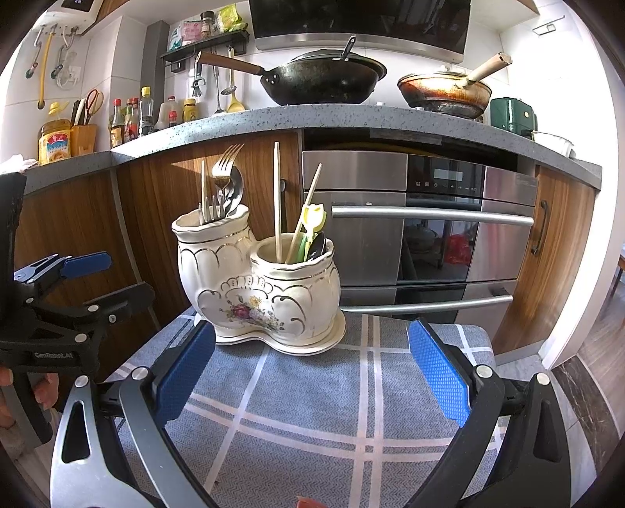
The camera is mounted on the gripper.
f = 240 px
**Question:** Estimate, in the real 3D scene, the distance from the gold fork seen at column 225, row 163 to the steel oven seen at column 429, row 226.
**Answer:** Around 40.6 centimetres.

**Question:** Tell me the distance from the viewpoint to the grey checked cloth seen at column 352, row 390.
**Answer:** Looks like 20.8 centimetres.

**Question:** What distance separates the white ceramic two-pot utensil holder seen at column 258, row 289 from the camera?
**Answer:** Maybe 21.6 centimetres.

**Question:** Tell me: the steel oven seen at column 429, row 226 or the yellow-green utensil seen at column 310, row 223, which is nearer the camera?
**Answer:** Closer: the yellow-green utensil

